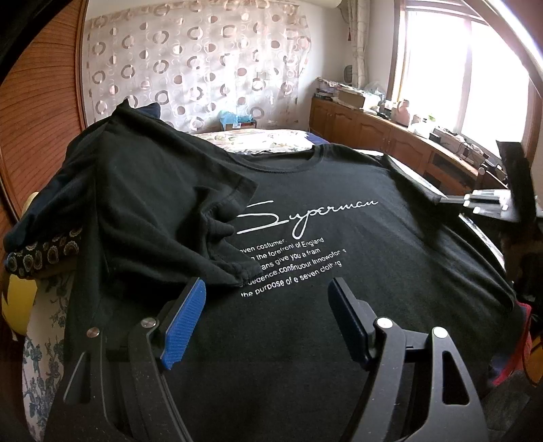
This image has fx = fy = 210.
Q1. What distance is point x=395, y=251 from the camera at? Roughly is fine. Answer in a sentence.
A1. Its depth is about 0.2m.

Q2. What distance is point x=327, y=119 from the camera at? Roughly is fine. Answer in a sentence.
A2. Its depth is about 1.8m.

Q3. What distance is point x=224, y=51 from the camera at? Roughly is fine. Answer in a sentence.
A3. Its depth is about 1.4m.

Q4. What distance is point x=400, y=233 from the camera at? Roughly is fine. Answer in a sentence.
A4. Its depth is about 0.2m.

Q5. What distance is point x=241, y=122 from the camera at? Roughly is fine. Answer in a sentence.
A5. Its depth is about 1.8m.

